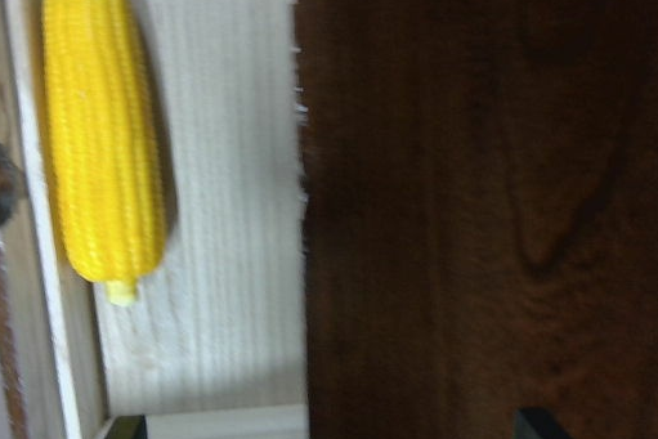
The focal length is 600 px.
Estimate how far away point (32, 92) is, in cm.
27.0
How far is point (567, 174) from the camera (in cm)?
24.8
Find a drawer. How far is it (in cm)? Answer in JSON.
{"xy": [205, 355], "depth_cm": 31.4}
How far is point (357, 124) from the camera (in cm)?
24.1
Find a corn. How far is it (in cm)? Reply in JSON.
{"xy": [102, 137], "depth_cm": 27.4}
